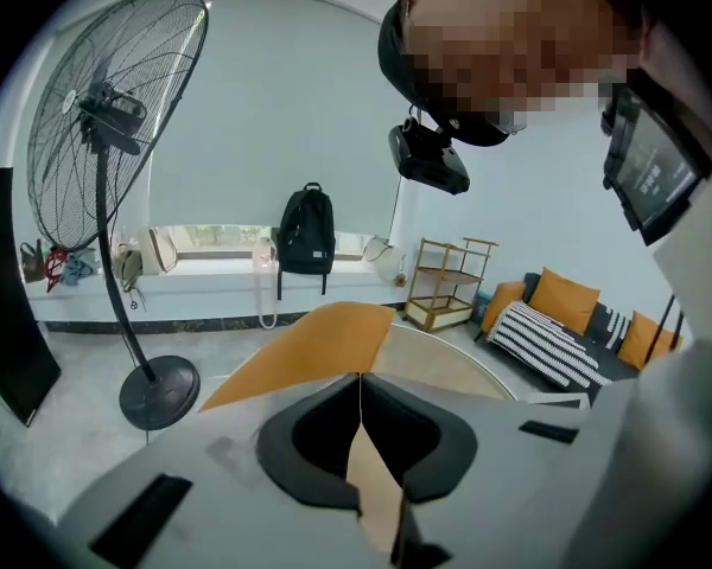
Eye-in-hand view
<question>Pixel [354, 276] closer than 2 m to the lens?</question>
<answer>Yes.</answer>
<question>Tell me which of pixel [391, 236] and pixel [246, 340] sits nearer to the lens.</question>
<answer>Pixel [246, 340].</answer>
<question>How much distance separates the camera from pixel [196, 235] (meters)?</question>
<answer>0.920 m.</answer>
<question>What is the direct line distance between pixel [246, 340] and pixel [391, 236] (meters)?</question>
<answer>1.238 m.</answer>
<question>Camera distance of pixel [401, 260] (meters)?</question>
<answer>1.190 m.</answer>
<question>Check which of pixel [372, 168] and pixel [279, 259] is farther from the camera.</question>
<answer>Pixel [372, 168].</answer>
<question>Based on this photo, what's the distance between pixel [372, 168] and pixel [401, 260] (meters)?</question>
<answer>0.656 m.</answer>
